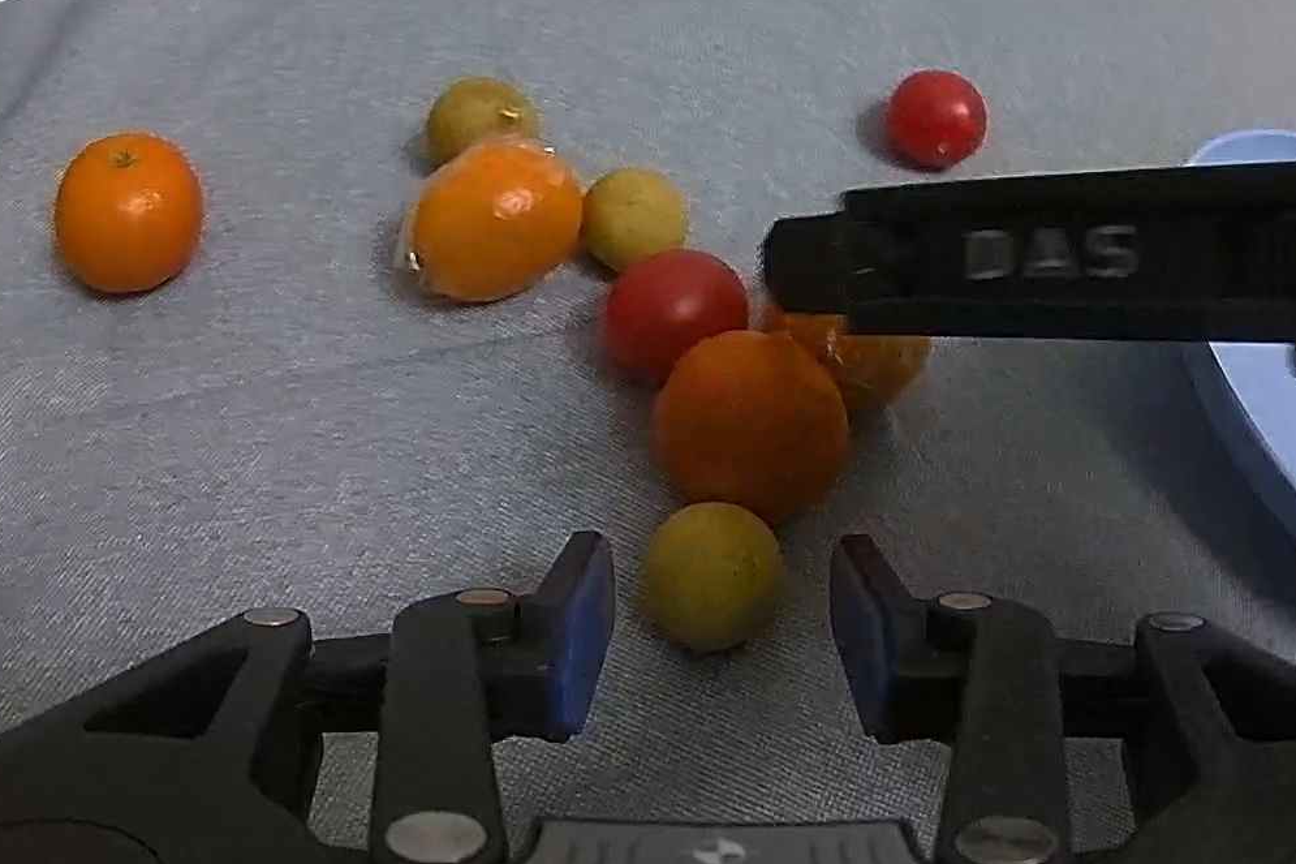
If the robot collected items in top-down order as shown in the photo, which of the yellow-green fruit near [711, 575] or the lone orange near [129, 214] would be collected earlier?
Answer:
The lone orange.
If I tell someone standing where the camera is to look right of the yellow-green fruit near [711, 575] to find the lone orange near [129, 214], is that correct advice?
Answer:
No.
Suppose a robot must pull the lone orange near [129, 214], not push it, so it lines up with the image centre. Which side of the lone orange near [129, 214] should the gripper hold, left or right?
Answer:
Right.
